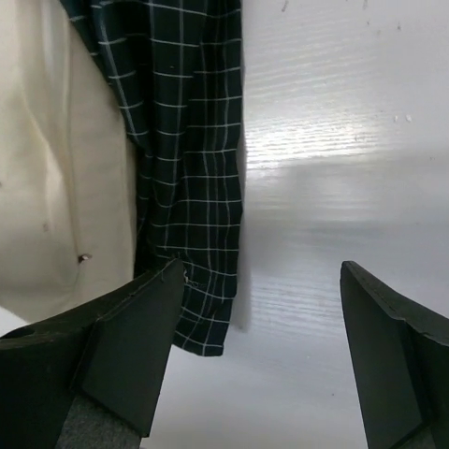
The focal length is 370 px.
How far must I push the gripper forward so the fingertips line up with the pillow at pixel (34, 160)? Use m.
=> 0.069 m from the fingertips.
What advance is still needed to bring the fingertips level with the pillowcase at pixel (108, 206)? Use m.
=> Estimated 0.068 m.
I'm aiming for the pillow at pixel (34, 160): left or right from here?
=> I'm going with left.
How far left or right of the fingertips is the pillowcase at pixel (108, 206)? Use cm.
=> 9.6 cm left, roughly.
